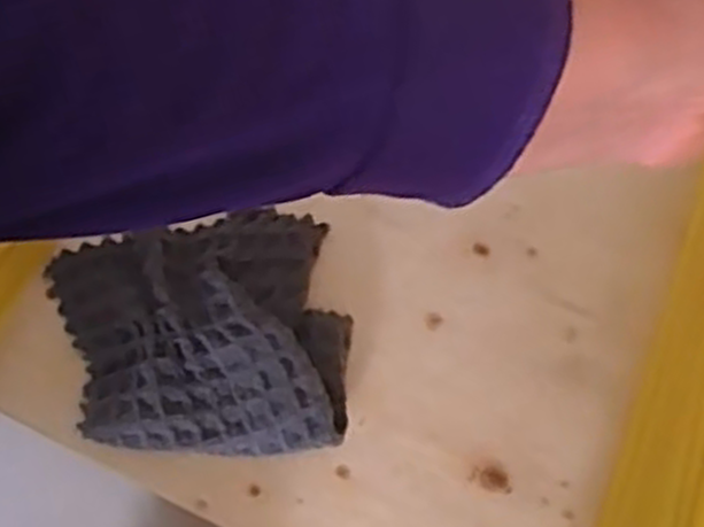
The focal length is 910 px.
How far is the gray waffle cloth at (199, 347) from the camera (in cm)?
42.1
